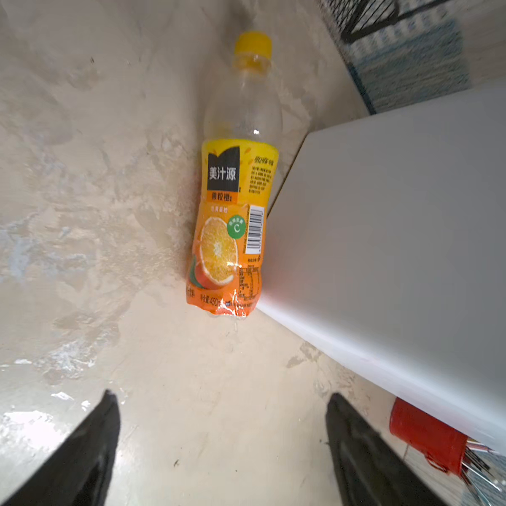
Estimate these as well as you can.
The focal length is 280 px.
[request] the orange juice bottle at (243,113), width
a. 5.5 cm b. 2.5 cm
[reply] a
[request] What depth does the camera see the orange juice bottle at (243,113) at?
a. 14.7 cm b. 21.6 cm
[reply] b
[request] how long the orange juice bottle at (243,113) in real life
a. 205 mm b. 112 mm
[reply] a
